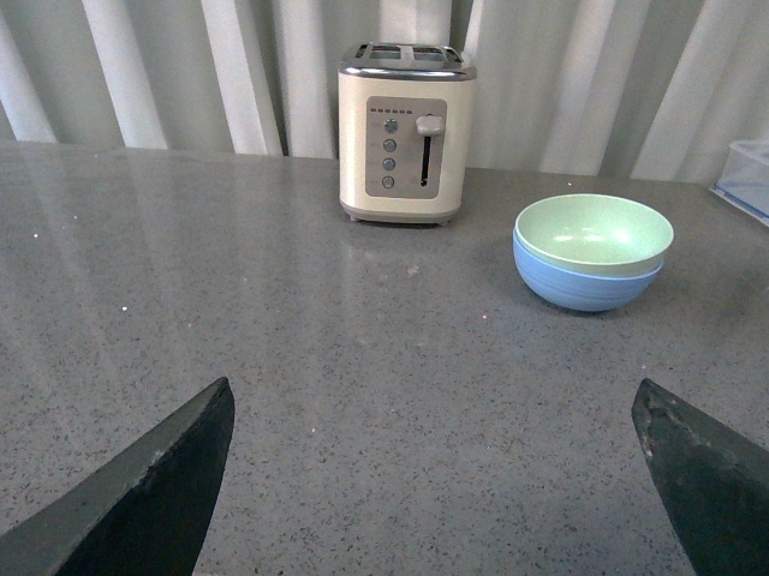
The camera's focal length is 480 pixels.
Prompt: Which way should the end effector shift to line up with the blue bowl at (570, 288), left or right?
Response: right

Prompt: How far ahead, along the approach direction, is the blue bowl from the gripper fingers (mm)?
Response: approximately 285 mm

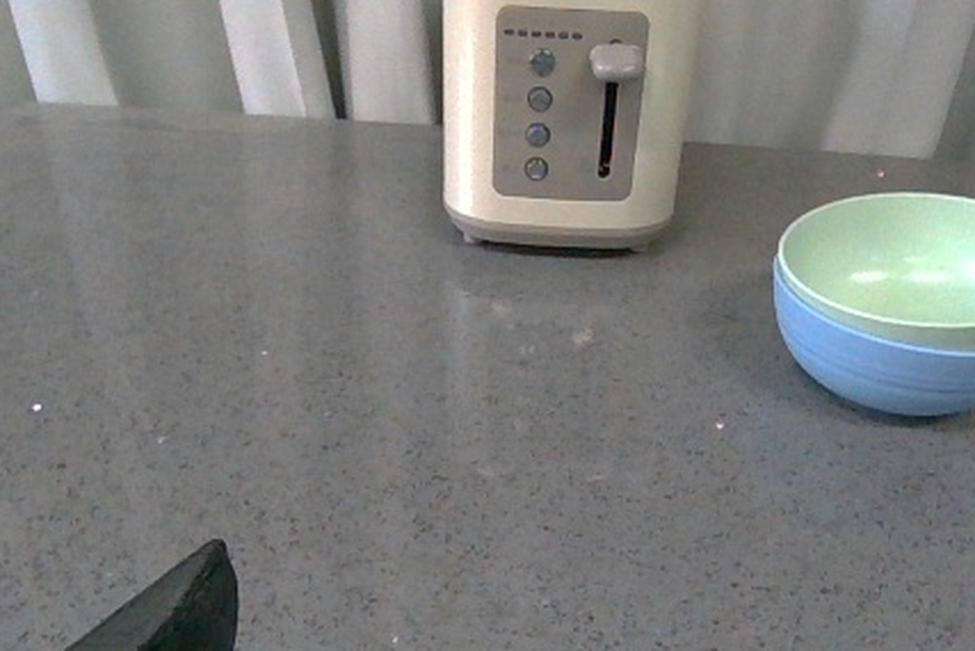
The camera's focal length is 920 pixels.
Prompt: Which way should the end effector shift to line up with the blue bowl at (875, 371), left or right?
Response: right

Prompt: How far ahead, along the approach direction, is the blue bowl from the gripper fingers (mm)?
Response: approximately 286 mm

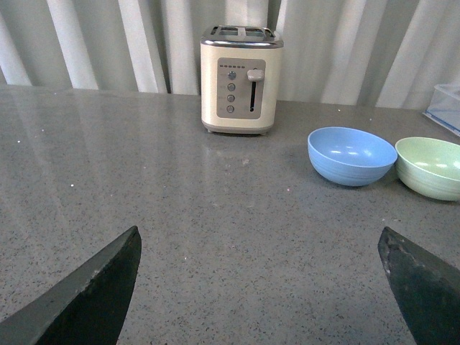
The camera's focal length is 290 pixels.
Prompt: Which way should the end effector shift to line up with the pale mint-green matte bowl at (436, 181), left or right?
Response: right

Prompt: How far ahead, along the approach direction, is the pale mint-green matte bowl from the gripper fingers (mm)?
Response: approximately 261 mm

